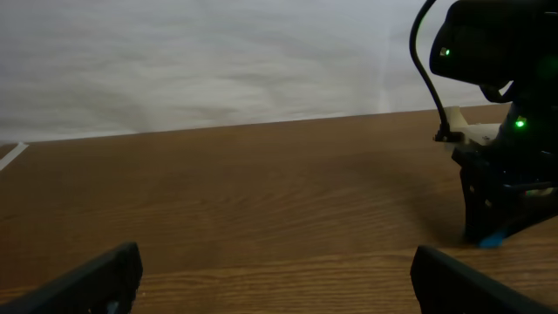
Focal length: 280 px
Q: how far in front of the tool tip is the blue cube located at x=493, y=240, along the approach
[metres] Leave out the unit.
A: 0.170
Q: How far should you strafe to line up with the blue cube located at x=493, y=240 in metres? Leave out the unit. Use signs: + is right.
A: 0.223
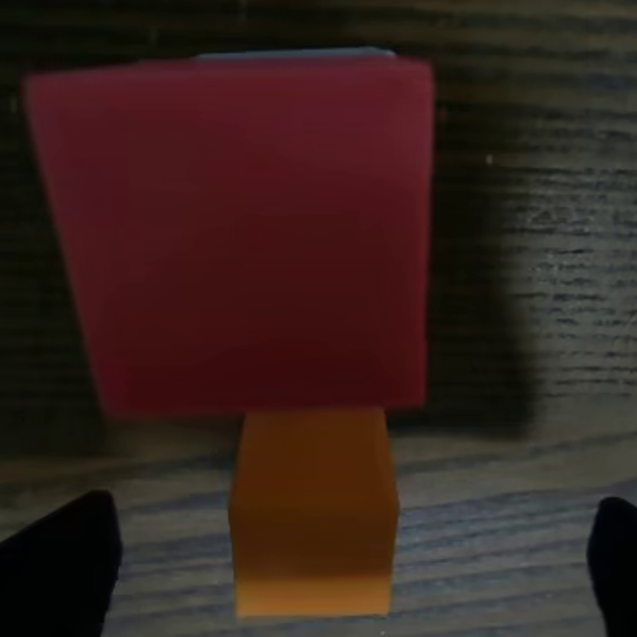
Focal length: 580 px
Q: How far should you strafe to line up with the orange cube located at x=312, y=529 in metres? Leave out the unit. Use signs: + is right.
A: -0.005
